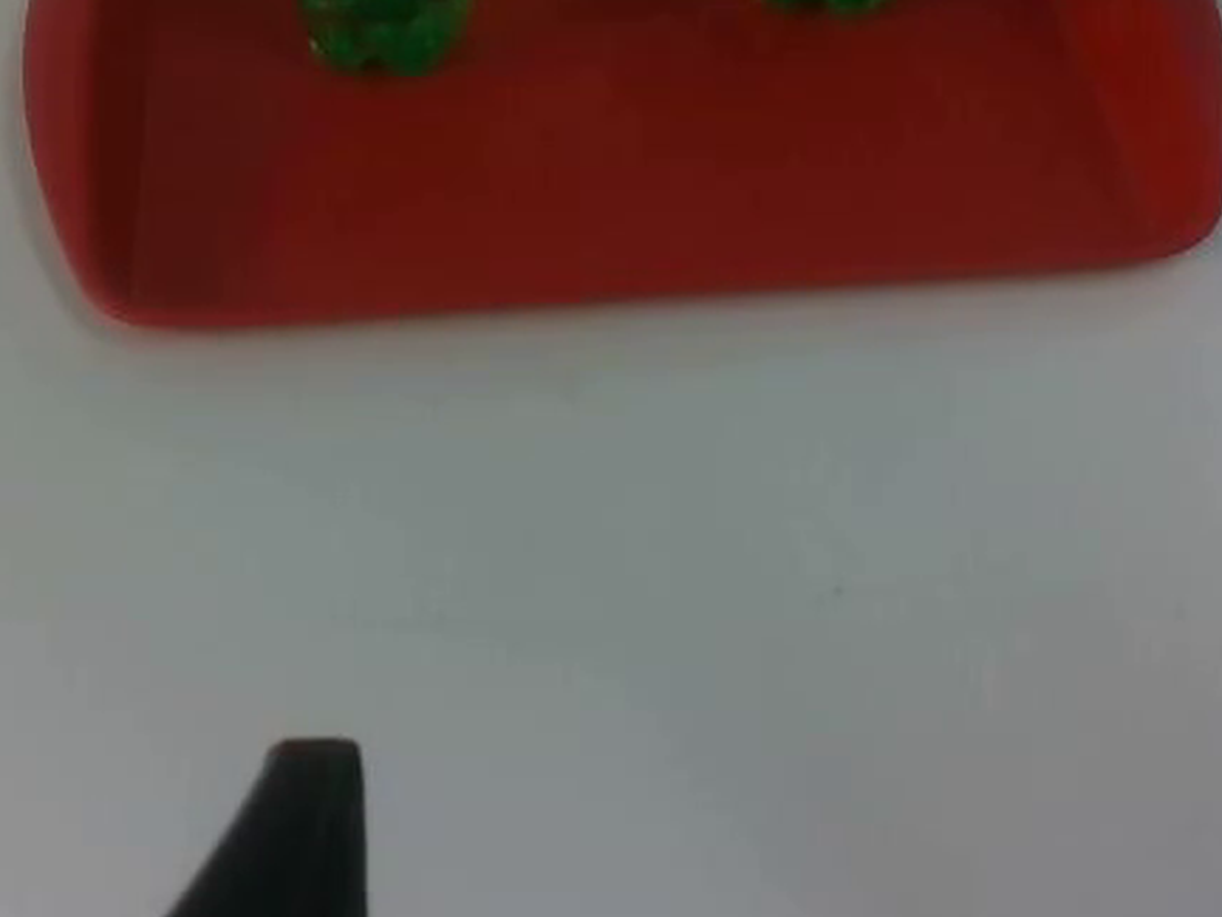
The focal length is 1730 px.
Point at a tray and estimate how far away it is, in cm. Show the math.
Pixel: (635, 134)
Edge pixels: (25, 89), (1213, 8)
Span in the image = √((1213 − 25)² + (89 − 8)²) = 1191 px
True span ≈ 37.8 cm
Distance = focal length × true span / span in the image = 1730 × 37.8 / 1191 = 54.9 cm
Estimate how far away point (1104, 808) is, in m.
0.415
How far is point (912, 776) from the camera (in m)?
0.422
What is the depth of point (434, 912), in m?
0.405
